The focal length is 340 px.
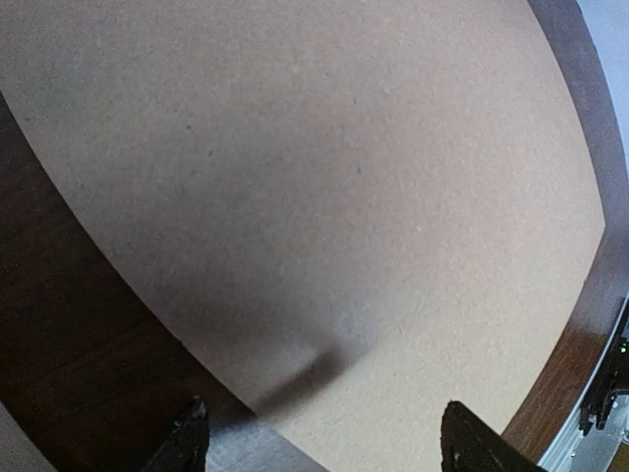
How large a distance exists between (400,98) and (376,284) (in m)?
0.07

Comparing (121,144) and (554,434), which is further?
(554,434)

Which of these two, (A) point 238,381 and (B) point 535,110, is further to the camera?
(B) point 535,110

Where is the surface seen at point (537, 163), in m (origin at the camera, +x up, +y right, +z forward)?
(0.046, 0.136, 0.174)

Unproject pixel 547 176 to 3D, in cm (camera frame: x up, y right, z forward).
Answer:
(4.0, 15.0, 18.1)

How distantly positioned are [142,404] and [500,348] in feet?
0.57

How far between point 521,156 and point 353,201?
0.12 metres

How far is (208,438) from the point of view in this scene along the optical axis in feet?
0.30

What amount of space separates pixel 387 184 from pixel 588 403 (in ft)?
1.18

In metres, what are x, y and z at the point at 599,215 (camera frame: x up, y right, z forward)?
(0.022, 0.264, 0.236)

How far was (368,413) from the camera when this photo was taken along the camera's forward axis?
122mm

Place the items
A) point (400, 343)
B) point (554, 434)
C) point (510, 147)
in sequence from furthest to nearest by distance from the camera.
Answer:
point (554, 434)
point (510, 147)
point (400, 343)

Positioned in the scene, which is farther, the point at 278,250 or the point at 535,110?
the point at 535,110

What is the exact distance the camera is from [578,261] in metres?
0.21

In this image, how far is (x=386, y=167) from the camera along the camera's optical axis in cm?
12.2

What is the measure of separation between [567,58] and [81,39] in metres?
0.34

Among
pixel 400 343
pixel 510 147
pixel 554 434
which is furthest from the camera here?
pixel 554 434

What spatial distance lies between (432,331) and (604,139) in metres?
0.31

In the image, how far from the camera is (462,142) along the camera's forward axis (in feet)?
0.46

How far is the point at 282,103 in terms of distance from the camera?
0.341 ft

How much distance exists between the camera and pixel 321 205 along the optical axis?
4.36 inches

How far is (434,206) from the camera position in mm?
133

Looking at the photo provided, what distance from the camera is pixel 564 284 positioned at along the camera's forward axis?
0.20 meters
